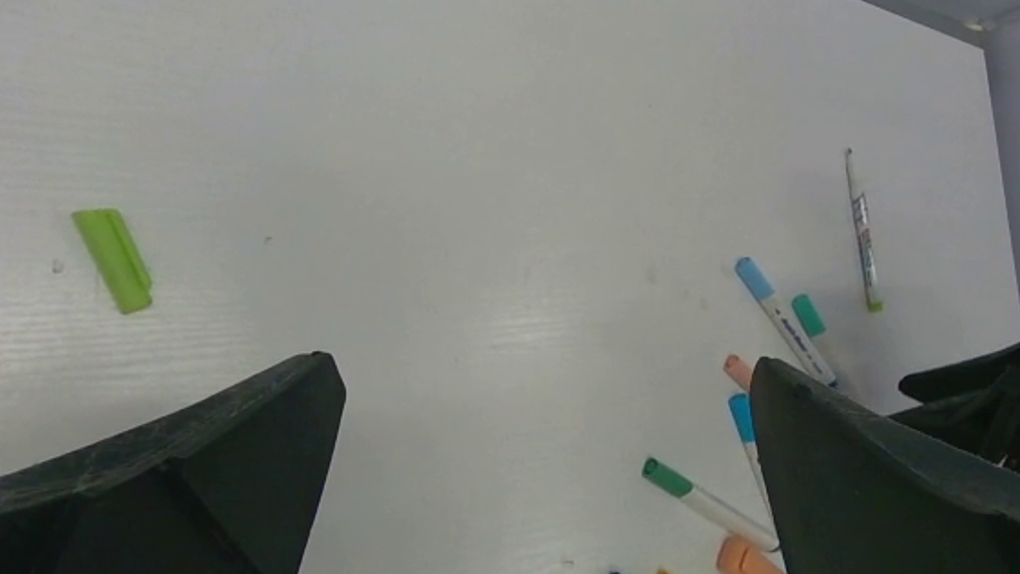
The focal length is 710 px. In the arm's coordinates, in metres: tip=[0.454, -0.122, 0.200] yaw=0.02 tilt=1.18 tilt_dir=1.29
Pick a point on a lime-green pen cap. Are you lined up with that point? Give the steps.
Lime-green pen cap: pixel (104, 230)
Spot straight below the gripper: (298, 397)
Error right in the picture: about -0.078 m
Error up in the picture: about 0.059 m
Picture right, in the arm's axes = (cos(yaw), sin(yaw)) = (cos(0.02), sin(0.02)) = (1.000, 0.020)
Picture up, in the arm's axes = (-sin(yaw), cos(yaw)) = (-0.020, 1.000)
Move = error right * picture right + error up * picture up = -0.078 * (1.000, 0.020) + 0.059 * (-0.020, 1.000) = (-0.079, 0.057) m
Target = tip + move = (0.454, -0.122) + (-0.079, 0.057) = (0.375, -0.065) m
Distance to move = sqrt((-0.079)^2 + 0.057^2) = 0.097 m
Lined up (within 0.02 m)? 0.097 >= 0.02, so no
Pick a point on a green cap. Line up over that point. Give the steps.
Green cap: pixel (658, 475)
Spot straight below the gripper: (298, 397)
Error right in the picture: about 0.202 m
Error up in the picture: about -0.037 m
Picture right, in the arm's axes = (cos(yaw), sin(yaw)) = (cos(0.02), sin(0.02)) = (1.000, 0.020)
Picture up, in the arm's axes = (-sin(yaw), cos(yaw)) = (-0.020, 1.000)
Move = error right * picture right + error up * picture up = 0.202 * (1.000, 0.020) + (-0.037) * (-0.020, 1.000) = (0.203, -0.033) m
Target = tip + move = (0.454, -0.122) + (0.203, -0.033) = (0.657, -0.155) m
Distance to move = sqrt(0.203^2 + (-0.033)^2) = 0.206 m
Lined up before the move (within 0.02 m)? 0.206 >= 0.02, so no
